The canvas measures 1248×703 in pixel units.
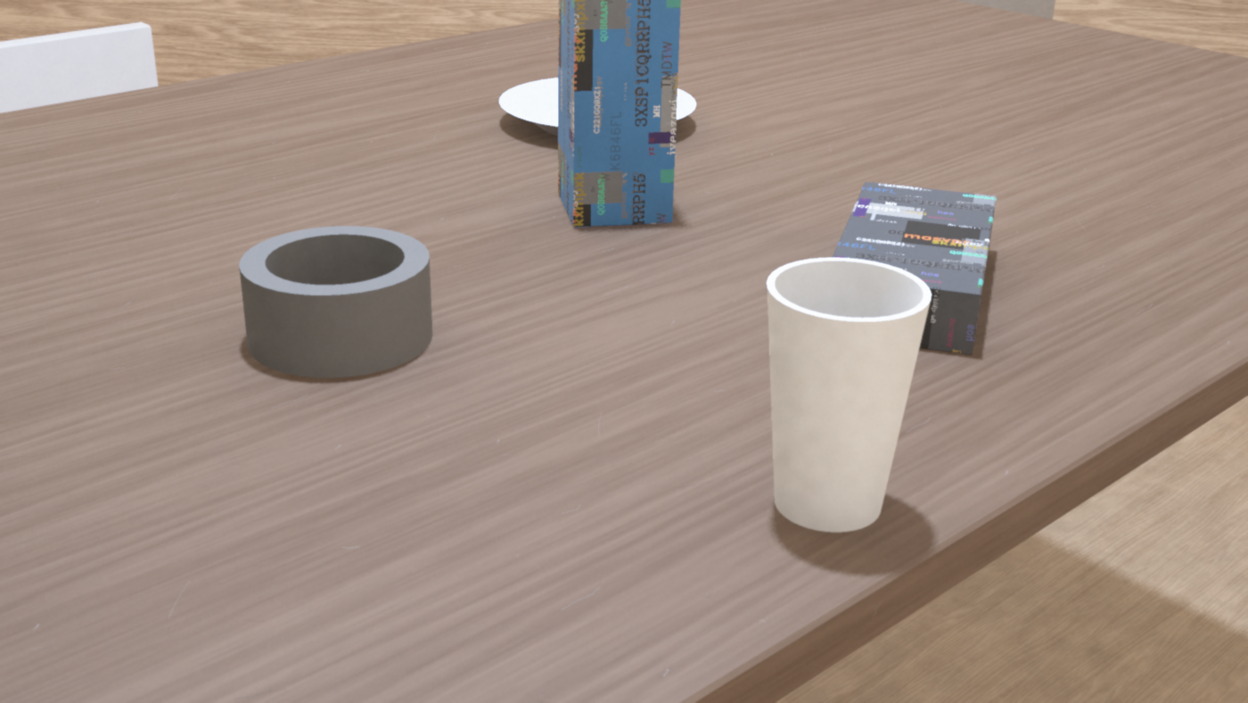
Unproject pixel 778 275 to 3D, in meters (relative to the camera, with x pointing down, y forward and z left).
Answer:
(-0.033, 0.610, -0.068)

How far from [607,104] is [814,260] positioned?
34.2 cm

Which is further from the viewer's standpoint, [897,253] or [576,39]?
[576,39]

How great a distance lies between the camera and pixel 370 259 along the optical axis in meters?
0.813

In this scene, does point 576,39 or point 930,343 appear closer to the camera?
point 930,343

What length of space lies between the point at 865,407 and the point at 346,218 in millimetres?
497

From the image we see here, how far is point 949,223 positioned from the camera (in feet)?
2.871

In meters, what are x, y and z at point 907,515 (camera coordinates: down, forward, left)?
(0.074, 0.636, -0.129)

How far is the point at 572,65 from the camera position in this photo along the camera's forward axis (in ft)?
3.022

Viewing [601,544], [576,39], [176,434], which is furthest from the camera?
[576,39]

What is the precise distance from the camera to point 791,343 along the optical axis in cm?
58.6

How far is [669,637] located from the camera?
55.1 cm

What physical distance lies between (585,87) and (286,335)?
11.38 inches

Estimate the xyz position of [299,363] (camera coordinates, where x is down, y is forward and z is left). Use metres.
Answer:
(0.006, 0.747, 0.173)

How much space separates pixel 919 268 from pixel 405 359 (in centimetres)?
29.8

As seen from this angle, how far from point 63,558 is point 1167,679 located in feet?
5.573

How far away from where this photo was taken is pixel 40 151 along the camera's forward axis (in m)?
1.092

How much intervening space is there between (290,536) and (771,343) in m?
0.226

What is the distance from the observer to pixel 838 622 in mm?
573

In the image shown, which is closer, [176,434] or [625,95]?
[176,434]

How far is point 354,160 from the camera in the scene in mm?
1089

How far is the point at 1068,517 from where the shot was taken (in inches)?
90.50

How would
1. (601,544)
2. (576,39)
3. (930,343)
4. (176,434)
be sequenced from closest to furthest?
(601,544), (176,434), (930,343), (576,39)
